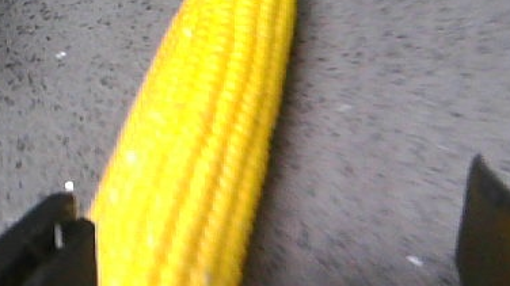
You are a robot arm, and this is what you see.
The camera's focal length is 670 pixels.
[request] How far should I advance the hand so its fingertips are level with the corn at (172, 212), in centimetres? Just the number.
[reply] 7.2
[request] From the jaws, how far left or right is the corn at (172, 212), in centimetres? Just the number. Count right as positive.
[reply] -3.0
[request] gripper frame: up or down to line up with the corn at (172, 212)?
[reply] down
